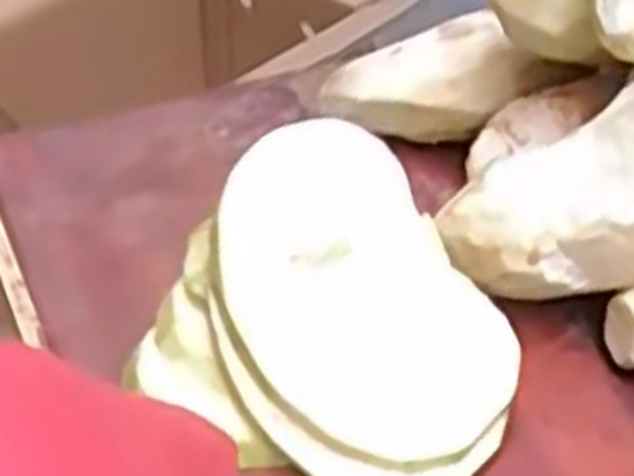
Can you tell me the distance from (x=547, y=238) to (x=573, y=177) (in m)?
0.03

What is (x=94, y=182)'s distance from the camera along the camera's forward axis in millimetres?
583

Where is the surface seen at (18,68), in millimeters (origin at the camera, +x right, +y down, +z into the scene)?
(-194, -111, 846)

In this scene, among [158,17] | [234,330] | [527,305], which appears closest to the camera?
[234,330]

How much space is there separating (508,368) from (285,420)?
8.7cm

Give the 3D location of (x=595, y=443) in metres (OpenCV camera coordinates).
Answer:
(0.109, 0.080, 0.490)

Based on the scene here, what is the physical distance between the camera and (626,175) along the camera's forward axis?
18.43 inches

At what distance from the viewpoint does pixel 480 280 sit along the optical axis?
495 millimetres

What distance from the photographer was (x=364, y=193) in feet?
1.59

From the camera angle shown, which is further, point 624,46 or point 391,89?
point 391,89

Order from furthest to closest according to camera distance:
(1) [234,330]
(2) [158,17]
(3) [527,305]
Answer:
(2) [158,17]
(3) [527,305]
(1) [234,330]

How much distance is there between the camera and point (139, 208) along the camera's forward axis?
566mm

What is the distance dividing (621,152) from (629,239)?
3.5 centimetres

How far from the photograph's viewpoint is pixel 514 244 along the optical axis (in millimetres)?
488

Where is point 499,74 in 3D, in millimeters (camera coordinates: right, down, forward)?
(81, -73, 563)

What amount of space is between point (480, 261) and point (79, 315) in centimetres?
17.5

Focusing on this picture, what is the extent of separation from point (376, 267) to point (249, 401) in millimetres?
69

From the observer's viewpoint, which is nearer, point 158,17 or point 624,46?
point 624,46

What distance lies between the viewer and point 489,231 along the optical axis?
0.49 m

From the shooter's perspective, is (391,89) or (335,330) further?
(391,89)

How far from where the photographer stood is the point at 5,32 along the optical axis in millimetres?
828

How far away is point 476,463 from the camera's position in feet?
1.55

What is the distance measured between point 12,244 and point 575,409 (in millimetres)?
255
